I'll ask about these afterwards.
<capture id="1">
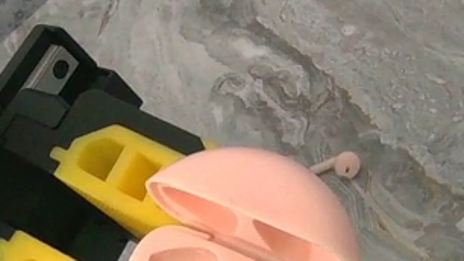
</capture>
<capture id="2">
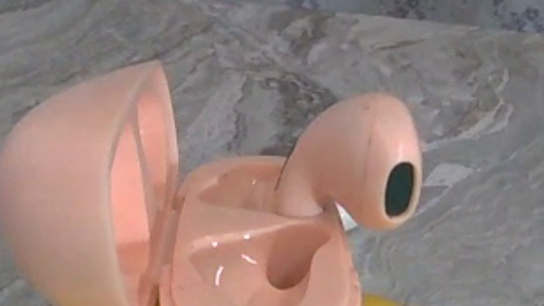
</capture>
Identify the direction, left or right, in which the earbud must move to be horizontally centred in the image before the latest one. Left
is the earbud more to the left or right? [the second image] Right
